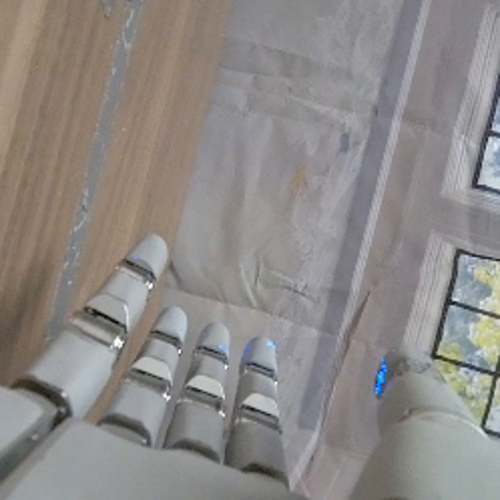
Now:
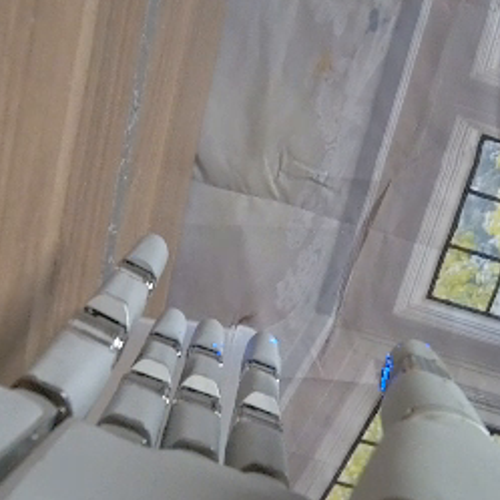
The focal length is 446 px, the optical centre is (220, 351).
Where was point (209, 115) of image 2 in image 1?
[185, 226]
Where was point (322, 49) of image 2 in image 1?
[295, 168]
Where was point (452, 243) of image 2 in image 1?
[438, 355]
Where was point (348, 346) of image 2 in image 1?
[335, 464]
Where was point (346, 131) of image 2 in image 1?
[322, 243]
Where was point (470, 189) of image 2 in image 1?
[451, 300]
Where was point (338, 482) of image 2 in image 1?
out of view
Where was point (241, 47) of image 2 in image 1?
[217, 165]
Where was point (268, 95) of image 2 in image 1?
[243, 208]
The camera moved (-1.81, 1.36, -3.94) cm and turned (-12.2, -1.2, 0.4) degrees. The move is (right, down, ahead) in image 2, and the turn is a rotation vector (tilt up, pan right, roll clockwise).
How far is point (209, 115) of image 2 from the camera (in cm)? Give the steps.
In image 1: (185, 226)
Lens distortion: small, but non-square pixels can throw off triangulation
Estimated depth ~ 48.8 cm
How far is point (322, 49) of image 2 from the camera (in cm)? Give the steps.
In image 1: (295, 168)
Lens distortion: small, but non-square pixels can throw off triangulation
Estimated depth ~ 47.0 cm
